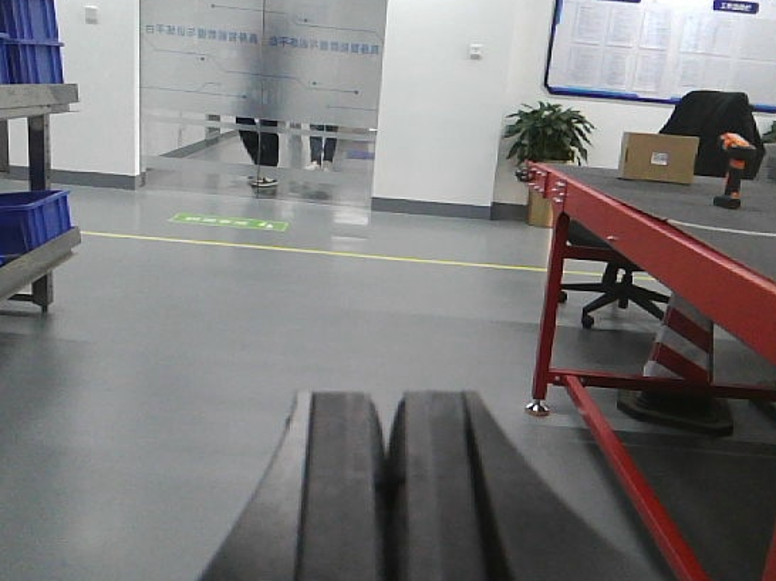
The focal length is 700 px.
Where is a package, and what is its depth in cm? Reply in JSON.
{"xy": [650, 156], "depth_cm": 219.2}
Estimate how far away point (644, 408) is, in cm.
223.7
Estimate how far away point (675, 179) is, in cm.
221.0
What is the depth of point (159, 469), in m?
1.74
